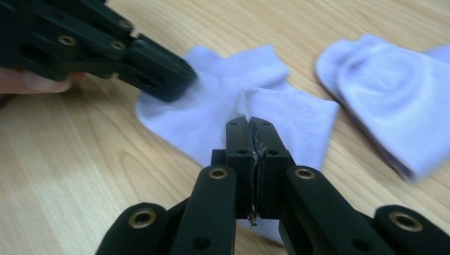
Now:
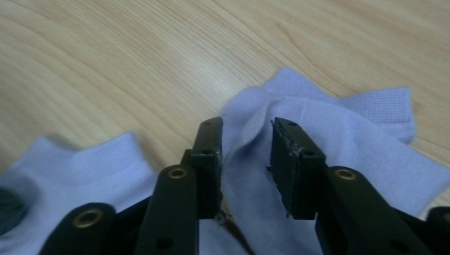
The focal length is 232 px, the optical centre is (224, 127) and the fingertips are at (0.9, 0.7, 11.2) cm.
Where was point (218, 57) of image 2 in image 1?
[314, 24]
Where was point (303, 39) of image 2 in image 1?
[377, 22]
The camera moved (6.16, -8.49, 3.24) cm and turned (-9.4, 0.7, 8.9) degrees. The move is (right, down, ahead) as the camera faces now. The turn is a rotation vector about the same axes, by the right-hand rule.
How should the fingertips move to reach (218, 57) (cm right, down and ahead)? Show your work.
In image 1: (314, 24)
Lens distortion: small
Without the rotation = (314, 24) rotated by (9.4, -0.7, -8.9) degrees = (298, -39)
Shift in y = -39 - 57 = -96 px
Pixels from centre = -39 - 127 = -166 px
Depth = (focal length × move down - pixels from centre × move ahead) / shift = (232 × (-8.49) - (-166) × 3.24) / (-96) = (-1969.68 - (-537.84)) / (-96) = -1431.84 / (-96) = 14.9 cm
Right of the camera = (x - centre x) × depth / focal length = (218 - 224) × 14.9 / 232 = -0.4 cm
Down from the camera = (y - centre y) × depth / focal length = (57 - 127) × 14.9 / 232 = -4.5 cm
From the fingertips = (right, down, depth) - fingertips = (-0.4, -4.5, 14.9) - (0.9, 0.7, 11.2) = (-1.3, -5.2, 3.7) cm
Is that point where the fingertips would close? no
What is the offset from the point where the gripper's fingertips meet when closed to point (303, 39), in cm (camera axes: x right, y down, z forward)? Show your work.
In image 1: (377, 22)
Lens distortion: small
Without the rotation = (377, 22) rotated by (9.4, -0.7, -8.9) degrees = (366, -52)
Shift in y = -52 - 39 = -91 px
Pixels from centre = -52 - 127 = -179 px
Depth = (focal length × move down - pixels from centre × move ahead) / shift = (232 × (-8.49) - (-179) × 3.24) / (-91) = (-1969.68 - (-579.96)) / (-91) = -1389.72 / (-91) = 15.3 cm
Right of the camera = (x - centre x) × depth / focal length = (303 - 224) × 15.3 / 232 = 5.2 cm
Down from the camera = (y - centre y) × depth / focal length = (39 - 127) × 15.3 / 232 = -5.8 cm
From the fingertips = (right, down, depth) - fingertips = (5.2, -5.8, 15.3) - (0.9, 0.7, 11.2) = (4.3, -6.5, 4.1) cm
Is that point where the fingertips would close? no
